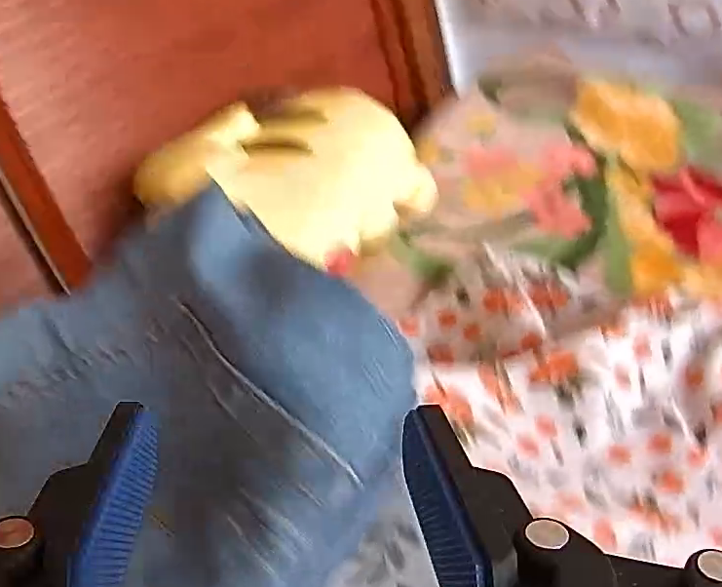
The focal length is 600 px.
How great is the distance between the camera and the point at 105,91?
60.4 centimetres

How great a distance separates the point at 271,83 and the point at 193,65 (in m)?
0.12

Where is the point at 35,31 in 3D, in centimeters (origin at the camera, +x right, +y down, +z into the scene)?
(-32.8, -27.1, 53.1)

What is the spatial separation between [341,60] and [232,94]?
0.19 meters

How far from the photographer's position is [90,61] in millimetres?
581

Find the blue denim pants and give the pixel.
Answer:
(195, 454)

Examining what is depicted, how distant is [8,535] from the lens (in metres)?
0.07

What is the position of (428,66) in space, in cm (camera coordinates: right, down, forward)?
(11.8, -37.2, 97.4)

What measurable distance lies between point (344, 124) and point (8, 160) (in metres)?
0.37

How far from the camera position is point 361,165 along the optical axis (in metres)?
0.64

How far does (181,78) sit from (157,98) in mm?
39

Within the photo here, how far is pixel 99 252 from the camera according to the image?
0.66 metres

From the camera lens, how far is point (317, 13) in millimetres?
774

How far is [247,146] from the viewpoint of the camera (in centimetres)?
65.6

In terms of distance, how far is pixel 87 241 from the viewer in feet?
2.11
